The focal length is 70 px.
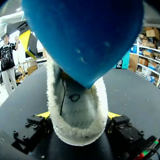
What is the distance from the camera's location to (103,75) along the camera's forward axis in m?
0.295

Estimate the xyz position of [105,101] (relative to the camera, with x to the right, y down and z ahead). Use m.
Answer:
(0.031, 0.025, 0.079)

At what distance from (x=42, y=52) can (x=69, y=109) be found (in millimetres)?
3216

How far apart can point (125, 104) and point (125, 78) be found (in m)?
0.192

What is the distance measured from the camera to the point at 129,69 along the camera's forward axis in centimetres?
157.2

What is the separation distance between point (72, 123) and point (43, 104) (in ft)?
0.276

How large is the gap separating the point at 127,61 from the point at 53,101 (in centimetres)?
56.0

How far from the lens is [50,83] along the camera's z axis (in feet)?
0.304

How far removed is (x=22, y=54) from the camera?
236.0cm

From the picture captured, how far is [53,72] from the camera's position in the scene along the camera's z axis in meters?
0.100

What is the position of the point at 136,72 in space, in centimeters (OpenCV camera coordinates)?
(193.4, -30.0, 179.7)

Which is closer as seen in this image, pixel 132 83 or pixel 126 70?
pixel 132 83

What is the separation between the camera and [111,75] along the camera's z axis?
305 millimetres

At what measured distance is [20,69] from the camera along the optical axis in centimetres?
205.3

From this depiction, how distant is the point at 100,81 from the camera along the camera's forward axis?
97mm

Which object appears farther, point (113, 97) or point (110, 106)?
point (113, 97)

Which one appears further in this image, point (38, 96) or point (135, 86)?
point (135, 86)
